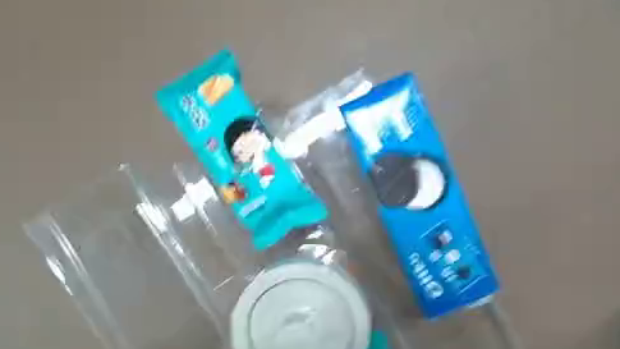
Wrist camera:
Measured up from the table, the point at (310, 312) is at 17 cm.
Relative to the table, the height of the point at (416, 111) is 8 cm.
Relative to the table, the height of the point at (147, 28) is 0 cm.
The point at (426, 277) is 8 cm above the table.
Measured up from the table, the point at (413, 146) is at 8 cm.
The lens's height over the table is 44 cm.
